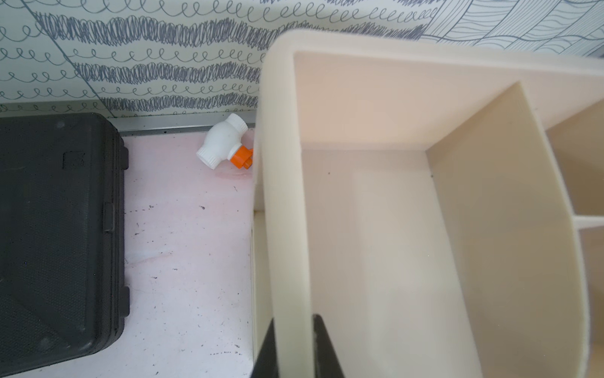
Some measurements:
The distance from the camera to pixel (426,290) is 15.2 cm.
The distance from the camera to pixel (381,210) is 15.5 cm.
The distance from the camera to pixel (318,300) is 14.6 cm.
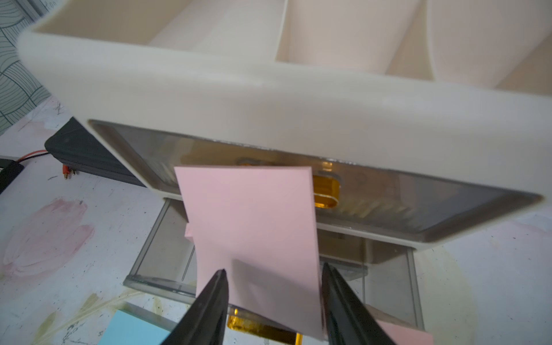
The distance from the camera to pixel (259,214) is 9.2 cm.
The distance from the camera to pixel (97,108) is 7.9 cm.
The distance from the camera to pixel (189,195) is 10.5 cm.
